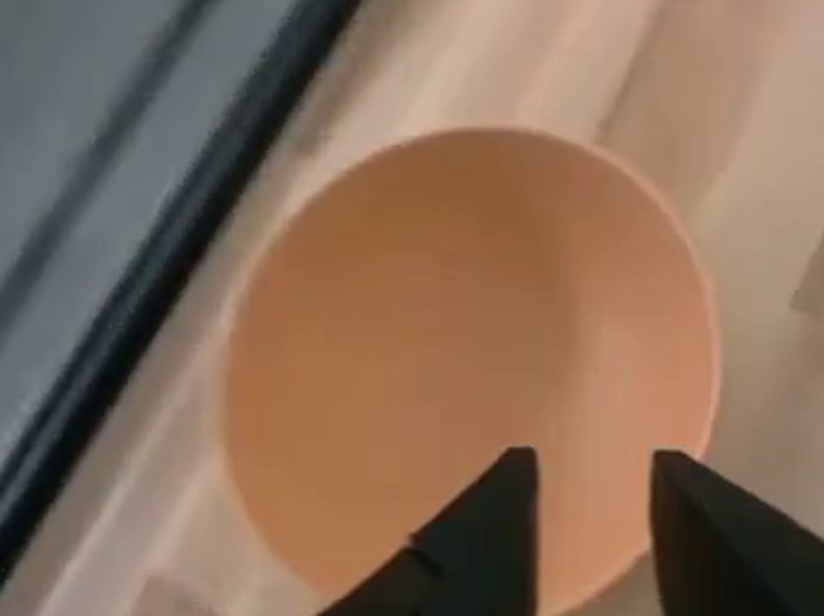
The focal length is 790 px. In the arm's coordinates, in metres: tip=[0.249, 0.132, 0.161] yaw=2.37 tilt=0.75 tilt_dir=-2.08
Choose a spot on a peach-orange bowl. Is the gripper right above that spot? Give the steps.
Peach-orange bowl: at (477, 315)
Where the gripper would land: (681, 585)
Offset right in the picture ≈ -0.066 m
Offset up in the picture ≈ 0.095 m
Picture right, in the arm's axes = (cos(yaw), sin(yaw)) = (cos(2.37), sin(2.37)) = (-0.717, 0.697)
Picture up, in the arm's axes = (-sin(yaw), cos(yaw)) = (-0.697, -0.717)
Move = offset right * picture right + offset up * picture up = -0.066 * (-0.717, 0.697) + 0.095 * (-0.697, -0.717) = (-0.019, -0.114) m
New position = tip + move = (0.249, 0.132) + (-0.019, -0.114) = (0.230, 0.018) m
Length of the move = sqrt((-0.019)^2 + (-0.114)^2) = 0.116 m
Lined up (within 0.02 m)? 0.116 >= 0.02, so no
